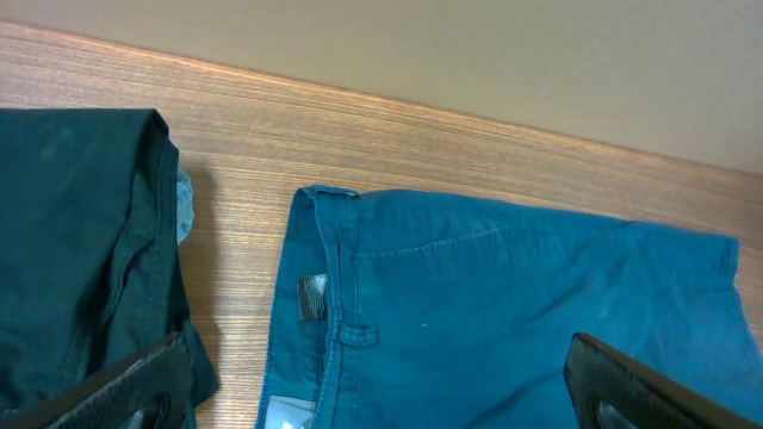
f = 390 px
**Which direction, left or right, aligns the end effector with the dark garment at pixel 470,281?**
right

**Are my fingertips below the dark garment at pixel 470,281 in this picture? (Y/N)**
Y

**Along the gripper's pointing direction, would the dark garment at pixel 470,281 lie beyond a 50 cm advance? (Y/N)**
N

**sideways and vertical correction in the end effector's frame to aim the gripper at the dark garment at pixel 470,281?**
7.9 cm right and 13.2 cm down

